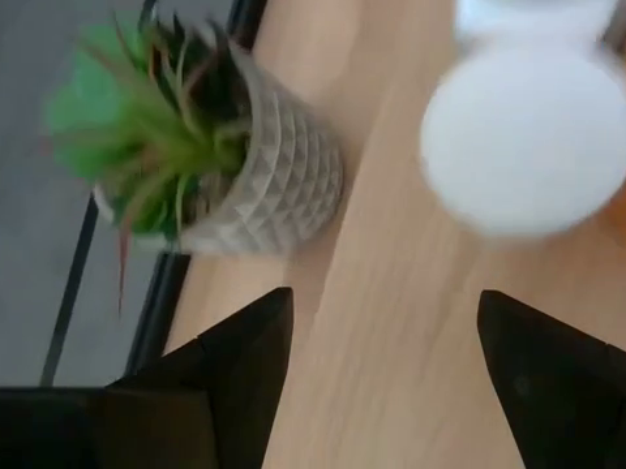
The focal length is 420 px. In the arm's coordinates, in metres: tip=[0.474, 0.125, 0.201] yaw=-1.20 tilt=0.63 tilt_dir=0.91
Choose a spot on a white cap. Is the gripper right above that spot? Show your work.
White cap: at (532, 123)
Going straight down, the gripper lands at: (426, 313)
Offset right in the image ≈ 0.037 m
Offset up in the image ≈ 0.039 m
Image right, in the arm's axes = (cos(yaw), sin(yaw)) = (cos(-1.20), sin(-1.20)) = (0.362, -0.932)
Image up, in the arm's axes = (-sin(yaw), cos(yaw)) = (0.932, 0.362)
Move = offset right * image right + offset up * image up = 0.037 * (0.362, -0.932) + 0.039 * (0.932, 0.362) = (0.050, -0.020) m
New position = tip + move = (0.474, 0.125) + (0.050, -0.020) = (0.524, 0.105) m
Length of the move = sqrt(0.050^2 + (-0.020)^2) = 0.054 m
Lined up (within 0.02 m)? 0.054 >= 0.02, so no
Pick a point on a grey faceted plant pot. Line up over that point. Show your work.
Grey faceted plant pot: at (277, 209)
Going straight down, the gripper lands at: (426, 313)
Offset right in the image ≈ -0.100 m
Offset up in the image ≈ 0.063 m
Image right, in the arm's axes = (cos(yaw), sin(yaw)) = (cos(-1.20), sin(-1.20)) = (0.362, -0.932)
Image up, in the arm's axes = (-sin(yaw), cos(yaw)) = (0.932, 0.362)
Move = offset right * image right + offset up * image up = -0.100 * (0.362, -0.932) + 0.063 * (0.932, 0.362) = (0.023, 0.116) m
New position = tip + move = (0.474, 0.125) + (0.023, 0.116) = (0.497, 0.241) m
Length of the move = sqrt(0.023^2 + 0.116^2) = 0.118 m
Already lined up (within 0.02 m)? 0.118 >= 0.02, so no
